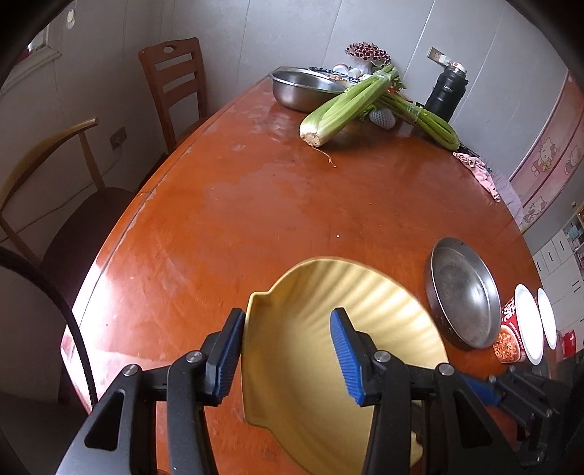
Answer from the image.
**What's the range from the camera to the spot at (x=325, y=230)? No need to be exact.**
8 inches.

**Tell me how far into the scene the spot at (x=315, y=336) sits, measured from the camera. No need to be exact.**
6 inches.

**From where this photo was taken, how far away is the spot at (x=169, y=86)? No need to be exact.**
26 inches.

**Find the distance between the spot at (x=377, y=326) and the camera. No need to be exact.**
6 inches.

